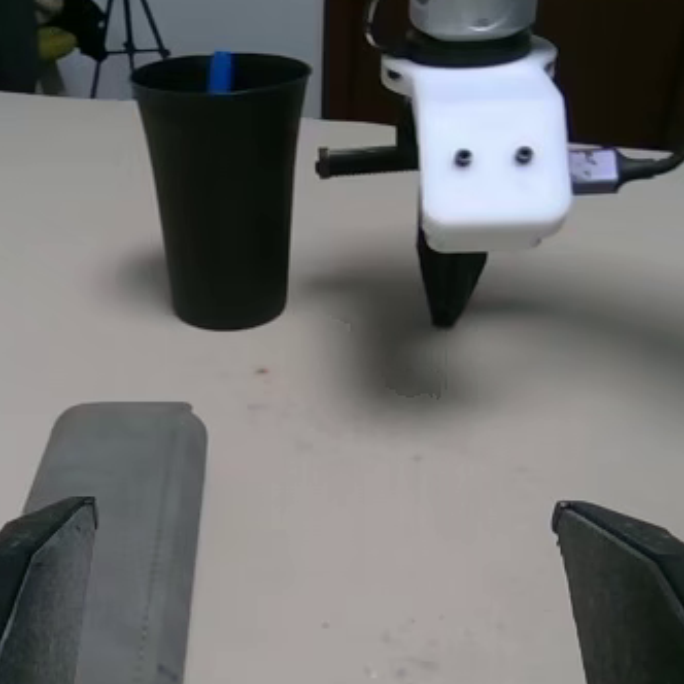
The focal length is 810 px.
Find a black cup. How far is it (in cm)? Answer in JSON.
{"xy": [221, 147], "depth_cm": 34.6}
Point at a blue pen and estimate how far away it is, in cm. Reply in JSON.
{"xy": [221, 64], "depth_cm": 39.3}
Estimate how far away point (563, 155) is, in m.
0.267
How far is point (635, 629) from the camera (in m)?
0.095
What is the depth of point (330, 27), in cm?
204.5
